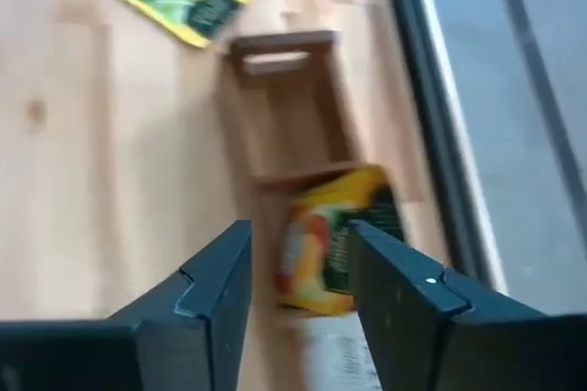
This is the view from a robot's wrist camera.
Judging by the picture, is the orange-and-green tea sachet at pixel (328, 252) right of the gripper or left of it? right
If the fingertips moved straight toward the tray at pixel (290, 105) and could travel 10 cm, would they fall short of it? yes
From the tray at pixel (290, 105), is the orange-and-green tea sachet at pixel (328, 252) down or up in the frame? down
